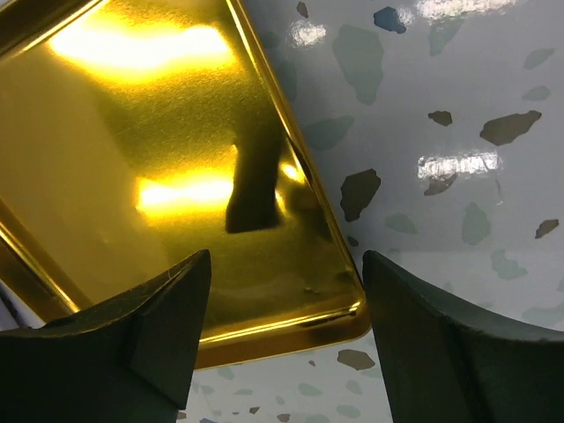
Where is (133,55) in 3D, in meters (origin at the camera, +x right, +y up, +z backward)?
(-0.058, 0.060, -0.128)

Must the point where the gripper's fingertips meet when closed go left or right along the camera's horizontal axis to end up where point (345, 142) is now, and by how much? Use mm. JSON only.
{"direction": "right", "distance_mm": 23}

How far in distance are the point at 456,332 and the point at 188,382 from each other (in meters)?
0.09

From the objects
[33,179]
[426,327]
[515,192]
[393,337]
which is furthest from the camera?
[33,179]

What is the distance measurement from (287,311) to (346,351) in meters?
0.04

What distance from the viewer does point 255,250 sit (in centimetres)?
16.5

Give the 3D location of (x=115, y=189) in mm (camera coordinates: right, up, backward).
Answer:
(-80, 12, -159)

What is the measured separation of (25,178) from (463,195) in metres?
0.20

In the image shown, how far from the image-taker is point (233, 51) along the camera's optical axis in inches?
4.84

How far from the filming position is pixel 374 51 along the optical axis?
11.7 cm

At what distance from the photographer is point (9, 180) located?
164mm

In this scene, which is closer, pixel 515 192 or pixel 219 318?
pixel 515 192

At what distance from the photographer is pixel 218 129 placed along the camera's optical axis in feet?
0.45

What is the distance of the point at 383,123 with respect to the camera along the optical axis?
0.13 metres

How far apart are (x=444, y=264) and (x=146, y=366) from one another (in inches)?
5.03

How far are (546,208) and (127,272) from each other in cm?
19.7

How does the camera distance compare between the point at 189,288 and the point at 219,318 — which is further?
the point at 219,318

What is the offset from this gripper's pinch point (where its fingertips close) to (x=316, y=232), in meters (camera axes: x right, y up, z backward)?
(0.014, 0.011, -0.006)

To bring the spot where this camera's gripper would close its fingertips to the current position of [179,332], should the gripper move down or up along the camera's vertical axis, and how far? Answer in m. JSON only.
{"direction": "down", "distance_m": 0.017}

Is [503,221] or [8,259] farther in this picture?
[8,259]

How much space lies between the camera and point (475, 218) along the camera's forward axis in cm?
14.2

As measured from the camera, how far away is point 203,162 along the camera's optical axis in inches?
5.75

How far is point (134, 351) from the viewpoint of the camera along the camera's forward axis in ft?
0.25

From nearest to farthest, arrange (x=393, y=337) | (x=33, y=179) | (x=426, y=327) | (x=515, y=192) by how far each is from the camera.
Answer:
(x=426, y=327), (x=393, y=337), (x=515, y=192), (x=33, y=179)

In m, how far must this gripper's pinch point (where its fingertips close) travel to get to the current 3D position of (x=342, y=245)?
0.03

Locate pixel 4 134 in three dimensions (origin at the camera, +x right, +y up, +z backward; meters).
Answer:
(-0.126, 0.037, -0.152)

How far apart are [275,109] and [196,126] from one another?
33 mm
